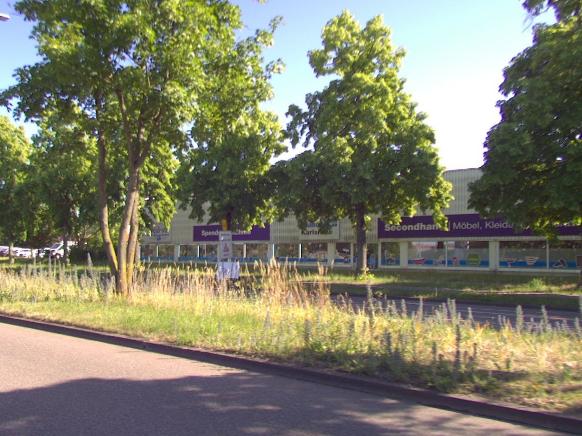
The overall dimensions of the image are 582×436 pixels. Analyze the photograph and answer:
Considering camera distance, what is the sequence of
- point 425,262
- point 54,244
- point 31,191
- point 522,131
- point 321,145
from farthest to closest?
point 54,244 > point 31,191 > point 425,262 > point 321,145 > point 522,131

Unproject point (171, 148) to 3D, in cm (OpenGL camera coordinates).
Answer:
(-325, 184, -1264)

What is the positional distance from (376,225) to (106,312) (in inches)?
1165

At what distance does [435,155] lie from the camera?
26055 mm

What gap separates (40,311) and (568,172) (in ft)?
66.7

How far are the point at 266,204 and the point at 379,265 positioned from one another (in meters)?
11.0

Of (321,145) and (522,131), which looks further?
(321,145)

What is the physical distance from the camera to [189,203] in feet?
96.4

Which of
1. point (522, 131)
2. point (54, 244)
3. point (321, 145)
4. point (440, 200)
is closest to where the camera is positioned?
point (522, 131)

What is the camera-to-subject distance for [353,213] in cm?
3174

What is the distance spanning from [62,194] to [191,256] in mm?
14283

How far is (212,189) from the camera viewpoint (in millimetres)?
30522

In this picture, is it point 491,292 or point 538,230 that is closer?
point 491,292

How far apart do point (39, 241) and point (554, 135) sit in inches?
2176

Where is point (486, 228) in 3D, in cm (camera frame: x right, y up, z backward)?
(1245, -70, -3293)

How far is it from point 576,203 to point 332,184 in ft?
32.4

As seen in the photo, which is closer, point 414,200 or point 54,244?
point 414,200

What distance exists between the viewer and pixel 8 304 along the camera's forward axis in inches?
403

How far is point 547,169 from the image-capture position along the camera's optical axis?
25.6 m

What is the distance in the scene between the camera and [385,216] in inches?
1262

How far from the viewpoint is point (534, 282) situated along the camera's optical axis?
2813 cm

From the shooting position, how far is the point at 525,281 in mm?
28298

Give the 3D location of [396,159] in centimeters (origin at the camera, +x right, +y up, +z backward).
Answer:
(515, 282, -2495)
